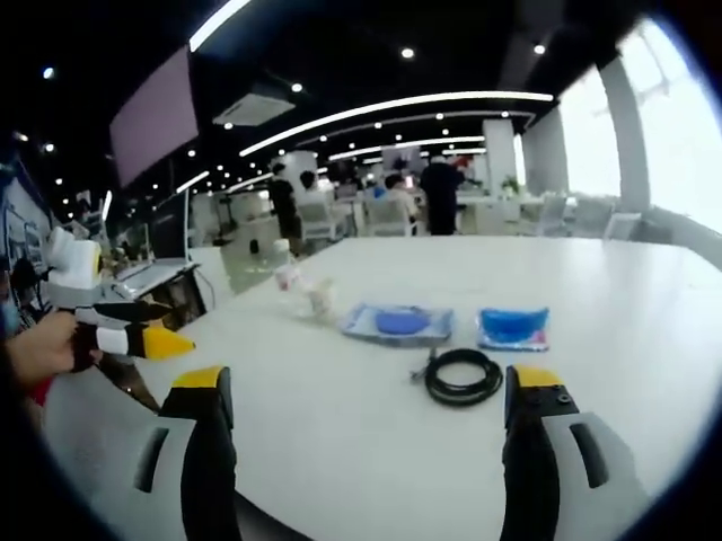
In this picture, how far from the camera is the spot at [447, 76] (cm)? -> Its depth is about 285.7cm.
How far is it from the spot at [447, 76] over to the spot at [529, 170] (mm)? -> It comes to 3019mm.
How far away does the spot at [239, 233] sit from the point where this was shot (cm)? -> Estimated at 473.6cm.
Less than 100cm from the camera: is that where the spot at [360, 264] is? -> yes
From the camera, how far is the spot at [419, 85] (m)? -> Roughly 3.203m from the viewpoint.
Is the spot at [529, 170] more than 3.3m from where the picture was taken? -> yes
